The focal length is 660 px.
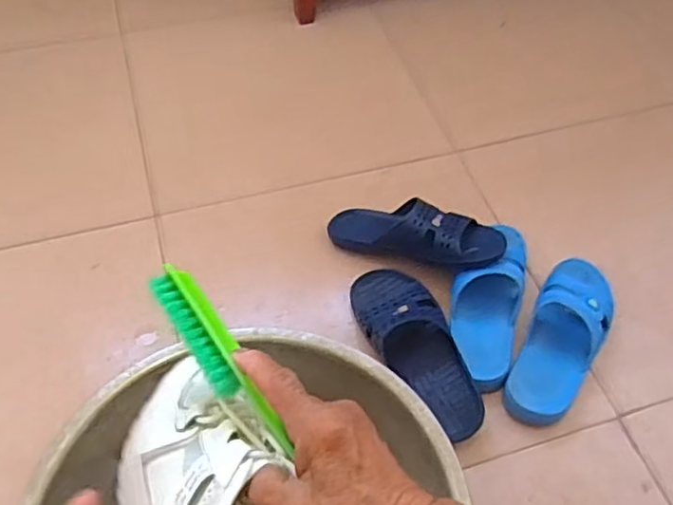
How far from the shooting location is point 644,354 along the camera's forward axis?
844mm

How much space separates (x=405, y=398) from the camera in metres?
0.67

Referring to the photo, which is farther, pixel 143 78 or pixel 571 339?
pixel 143 78

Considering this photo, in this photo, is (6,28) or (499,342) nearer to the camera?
(499,342)

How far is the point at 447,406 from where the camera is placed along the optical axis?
0.77 meters

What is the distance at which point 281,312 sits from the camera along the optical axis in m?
0.90

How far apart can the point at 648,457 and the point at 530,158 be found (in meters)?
0.58

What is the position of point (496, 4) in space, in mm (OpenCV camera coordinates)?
(315, -487, 1291)

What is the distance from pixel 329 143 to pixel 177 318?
741mm

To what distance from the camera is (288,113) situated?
1131 mm

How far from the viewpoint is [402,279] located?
0.88 metres

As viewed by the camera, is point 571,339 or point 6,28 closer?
point 571,339

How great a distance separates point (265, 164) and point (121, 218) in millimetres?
234

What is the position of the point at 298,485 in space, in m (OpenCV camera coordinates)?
(-0.019, 0.115, 0.327)

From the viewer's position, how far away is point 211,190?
1025 mm

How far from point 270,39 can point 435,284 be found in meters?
0.65

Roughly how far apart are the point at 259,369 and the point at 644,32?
1209 mm

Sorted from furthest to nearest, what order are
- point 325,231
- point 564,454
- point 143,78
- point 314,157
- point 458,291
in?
1. point 143,78
2. point 314,157
3. point 325,231
4. point 458,291
5. point 564,454

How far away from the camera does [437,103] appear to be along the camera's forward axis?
128.1cm

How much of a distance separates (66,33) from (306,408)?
46.27 inches

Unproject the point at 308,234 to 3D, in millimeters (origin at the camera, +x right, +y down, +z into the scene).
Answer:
(-41, -26, 967)

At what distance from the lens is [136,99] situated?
3.767 ft

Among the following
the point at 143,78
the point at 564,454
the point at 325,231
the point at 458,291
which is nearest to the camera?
the point at 564,454
